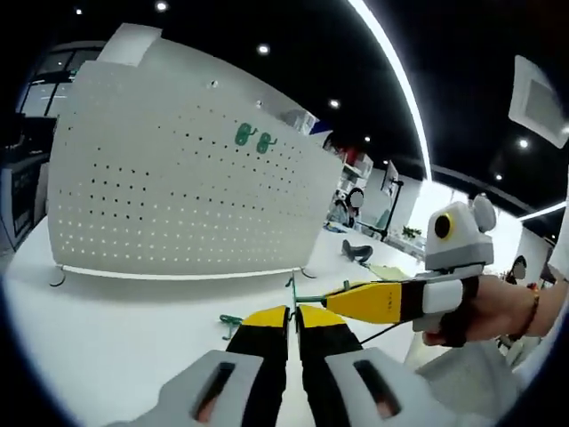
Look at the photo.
distance from the spot at column 162, row 236 to the spot at column 279, row 201 (cm): 27.4
the spot at column 279, row 201 depth (from camera) (cm): 44.7
the spot at column 436, row 130 observed depth (cm): 249.4
distance from camera to the spot at column 219, row 95 (cm): 26.5
